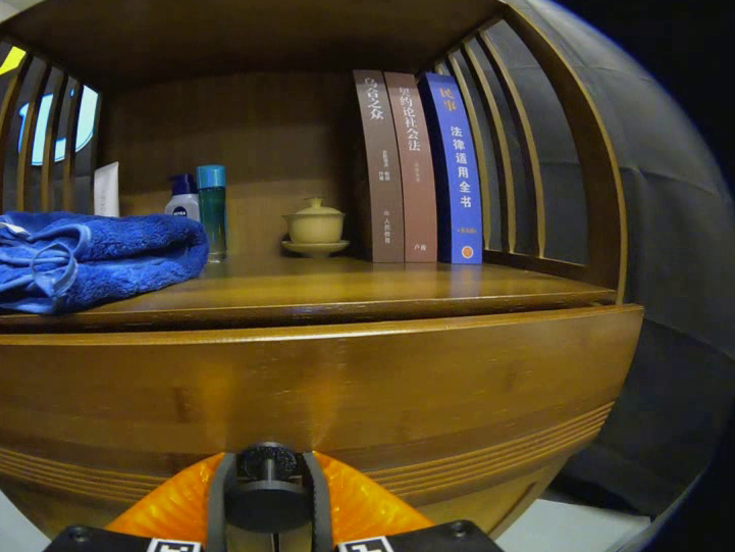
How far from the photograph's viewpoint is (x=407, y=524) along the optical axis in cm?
7.1

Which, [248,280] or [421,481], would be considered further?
[248,280]

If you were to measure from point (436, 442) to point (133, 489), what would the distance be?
0.152 metres

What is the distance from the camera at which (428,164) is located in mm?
351

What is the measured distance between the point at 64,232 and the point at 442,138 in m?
0.359

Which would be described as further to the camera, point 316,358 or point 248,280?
point 248,280

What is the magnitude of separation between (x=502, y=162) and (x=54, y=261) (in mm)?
415

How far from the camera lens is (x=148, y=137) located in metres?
0.396

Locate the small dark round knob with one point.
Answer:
[267,463]

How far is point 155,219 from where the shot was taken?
0.214m

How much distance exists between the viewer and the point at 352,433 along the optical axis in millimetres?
126

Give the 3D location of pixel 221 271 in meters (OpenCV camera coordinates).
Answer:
(-0.128, -0.006, 0.278)

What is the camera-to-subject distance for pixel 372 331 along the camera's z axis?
126mm

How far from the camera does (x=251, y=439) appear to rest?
4.48 inches

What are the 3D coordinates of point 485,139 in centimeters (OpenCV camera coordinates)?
(17.0, -20.8, 39.2)

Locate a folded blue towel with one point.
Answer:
[75,259]

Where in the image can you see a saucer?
(316,250)

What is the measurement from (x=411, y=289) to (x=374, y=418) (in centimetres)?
8.6

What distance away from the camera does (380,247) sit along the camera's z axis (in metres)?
0.351

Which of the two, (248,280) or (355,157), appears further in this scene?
(355,157)

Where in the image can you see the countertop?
(325, 290)
